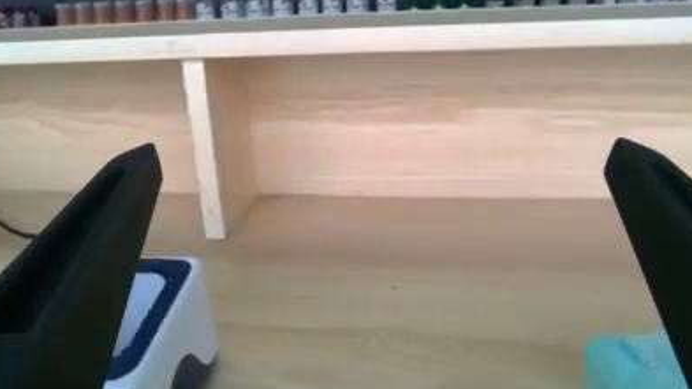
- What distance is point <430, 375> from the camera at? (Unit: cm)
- Around 29.6cm
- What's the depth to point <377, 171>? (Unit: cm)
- Around 50.7cm
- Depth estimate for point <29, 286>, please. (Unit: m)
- Around 0.085m
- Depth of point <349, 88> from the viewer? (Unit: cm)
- Around 48.1cm
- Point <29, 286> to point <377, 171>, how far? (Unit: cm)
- Around 43.0cm
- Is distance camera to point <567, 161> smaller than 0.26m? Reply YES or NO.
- NO
